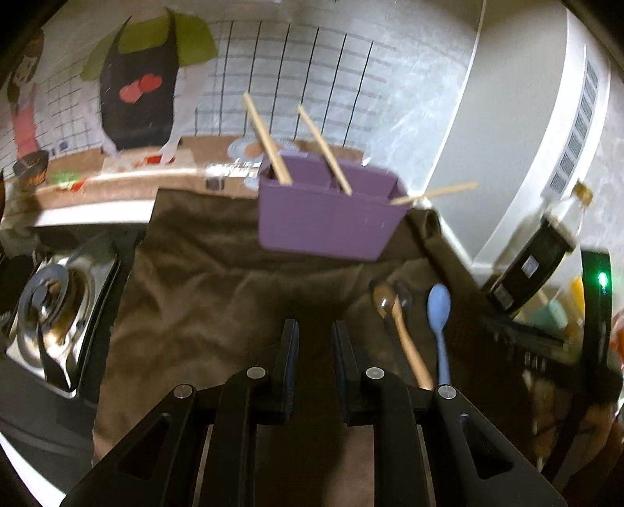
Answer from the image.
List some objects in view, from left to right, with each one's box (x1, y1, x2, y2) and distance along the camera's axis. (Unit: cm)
1. brown cloth: [94, 190, 531, 507], 23.7 cm
2. wooden chopstick: [243, 92, 293, 186], 28.8 cm
3. purple plastic container: [259, 151, 411, 261], 27.7 cm
4. wooden chopstick: [297, 104, 353, 196], 28.6 cm
5. wooden spoon: [372, 284, 434, 390], 28.5 cm
6. wooden chopstick: [390, 182, 478, 205], 27.8 cm
7. blue spoon: [427, 284, 451, 385], 28.8 cm

